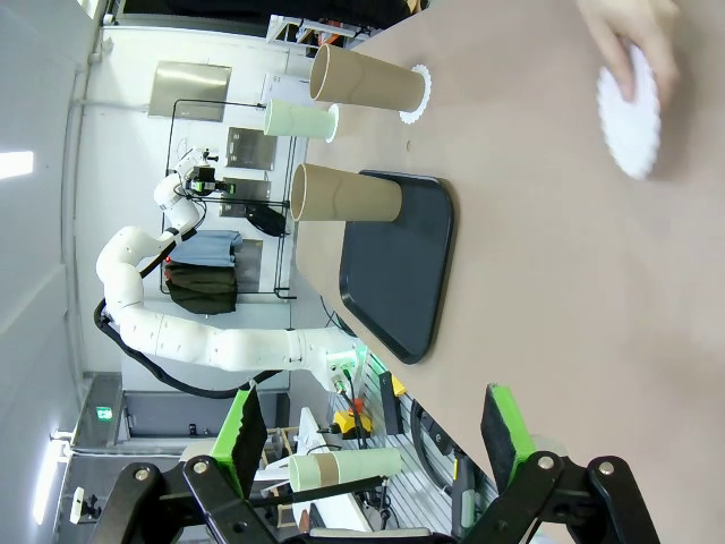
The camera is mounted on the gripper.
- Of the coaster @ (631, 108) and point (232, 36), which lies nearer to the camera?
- the coaster @ (631, 108)
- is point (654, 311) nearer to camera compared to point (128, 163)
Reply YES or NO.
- YES
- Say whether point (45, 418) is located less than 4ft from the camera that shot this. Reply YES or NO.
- NO
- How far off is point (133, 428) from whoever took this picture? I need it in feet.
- 14.6ft
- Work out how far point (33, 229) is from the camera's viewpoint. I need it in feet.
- 8.5ft
